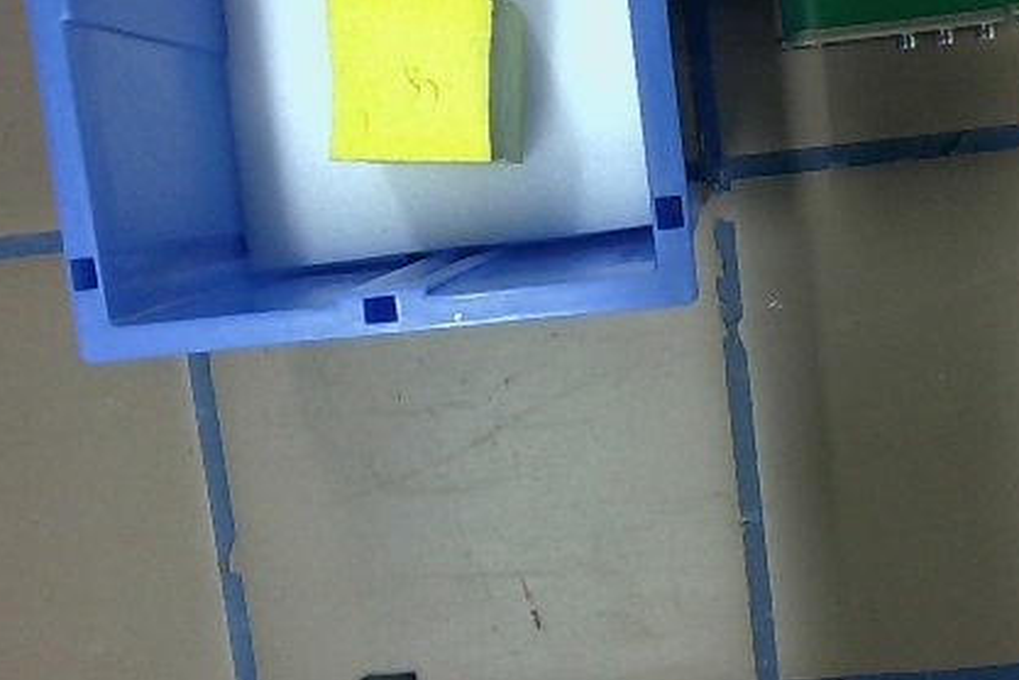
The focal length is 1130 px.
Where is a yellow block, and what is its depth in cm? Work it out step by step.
Location: (411, 42)
Edge pixels: (333, 72), (492, 72)
Span in pixels = 492 − 333 = 159 px
Real span ≈ 5.8 cm
Depth = focal length × real span ÷ span in pixels = 1130 × 5.8 ÷ 159 = 41.2 cm
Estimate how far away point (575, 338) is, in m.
0.503
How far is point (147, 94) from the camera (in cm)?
40.8
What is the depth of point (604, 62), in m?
0.453
